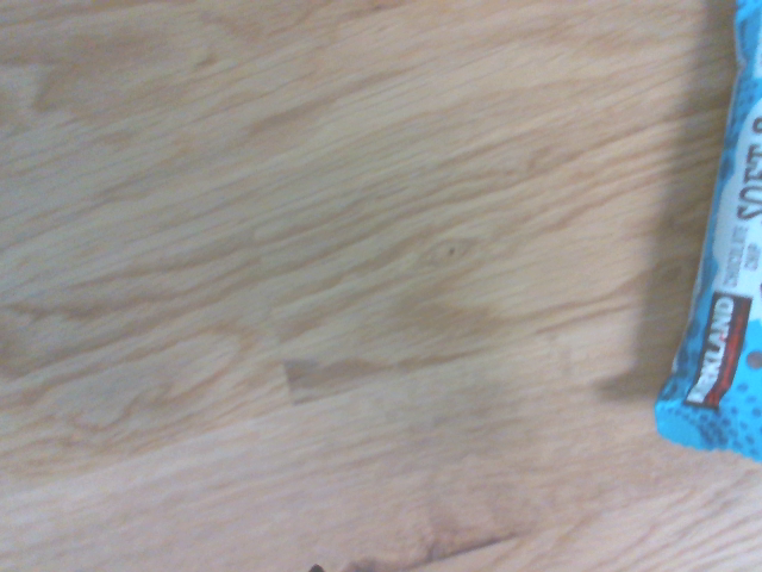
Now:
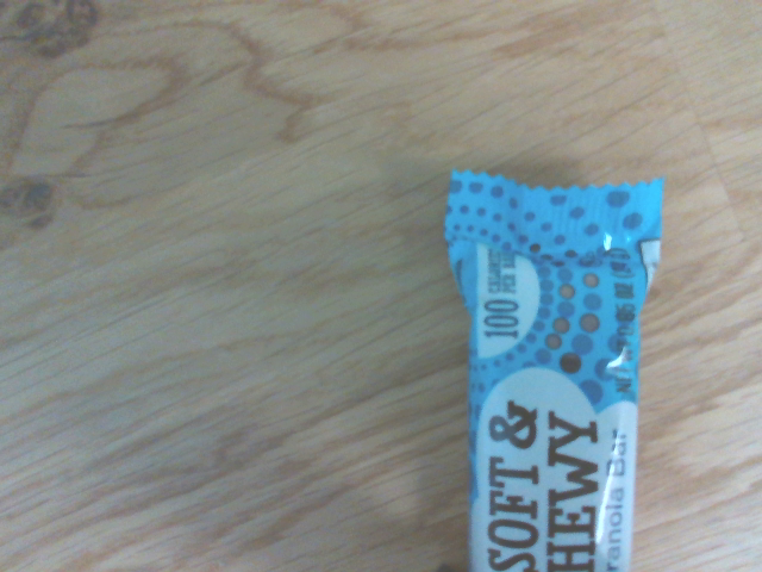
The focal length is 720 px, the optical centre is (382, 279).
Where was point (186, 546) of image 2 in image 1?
[503, 221]
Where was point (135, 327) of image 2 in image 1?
[480, 68]
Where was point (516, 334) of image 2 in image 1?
out of view
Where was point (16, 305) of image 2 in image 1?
[399, 47]
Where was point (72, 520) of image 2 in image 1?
[426, 197]
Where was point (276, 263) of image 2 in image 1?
[585, 30]
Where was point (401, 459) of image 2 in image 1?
[662, 174]
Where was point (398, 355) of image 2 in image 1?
[667, 101]
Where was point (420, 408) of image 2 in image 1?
[680, 139]
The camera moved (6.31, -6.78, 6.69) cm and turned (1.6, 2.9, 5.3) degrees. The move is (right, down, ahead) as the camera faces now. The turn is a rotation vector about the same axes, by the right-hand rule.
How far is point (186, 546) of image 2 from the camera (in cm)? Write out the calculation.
Match in image 1: (503, 221)
Lens distortion: small
Without the rotation = (503, 221) rotated by (-1.6, -2.9, -5.3) degrees = (461, 232)
Shift in y = 232 - 546 = -314 px
Pixels from centre = 232 - 279 = -47 px
Depth = (focal length * move down - pixels from centre * move ahead) / shift = (720 * (-6.78) - (-47) * 6.69) / (-314) = (-4881.6 - (-314.43)) / (-314) = -4567.17 / (-314) = 14.5 cm
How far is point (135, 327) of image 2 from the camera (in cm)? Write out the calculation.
Match in image 1: (480, 68)
Lens distortion: small
Without the rotation = (480, 68) rotated by (-1.6, -2.9, -5.3) degrees = (424, 84)
Shift in x = 424 - 135 = 289 px
Pixels from centre = 424 - 382 = 42 px
Depth = (focal length * move right - pixels from centre * move ahead) / shift = (720 * 6.31 - 42 * 6.69) / 289 = (4543.2 - 280.98) / 289 = 4262.22 / 289 = 14.7 cm
